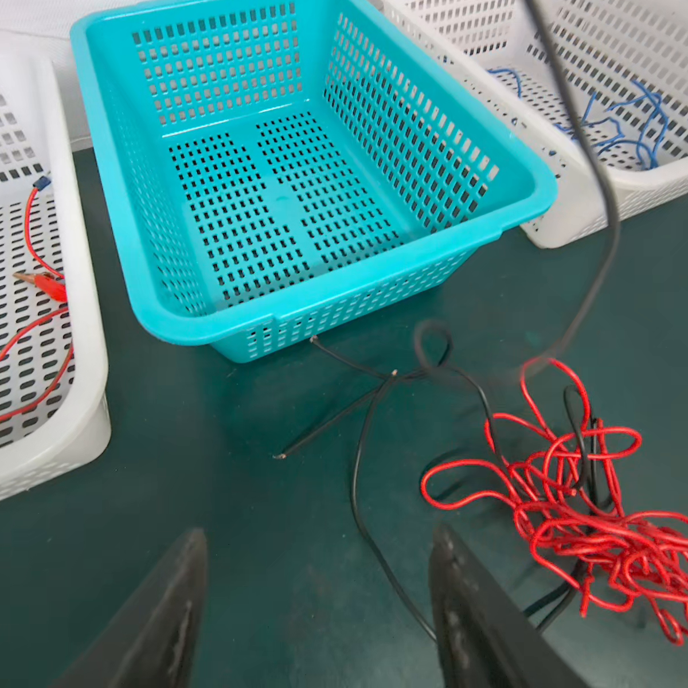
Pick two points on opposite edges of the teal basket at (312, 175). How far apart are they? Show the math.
Physical span: about 25.8 cm
Opposite edges: (107, 202), (489, 112)
Span in the image = sqrt((489 - 107)^2 + (202 - 112)^2) = 392 px
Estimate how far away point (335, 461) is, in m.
0.26
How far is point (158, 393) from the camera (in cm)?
27.9
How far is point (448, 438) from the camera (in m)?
0.27
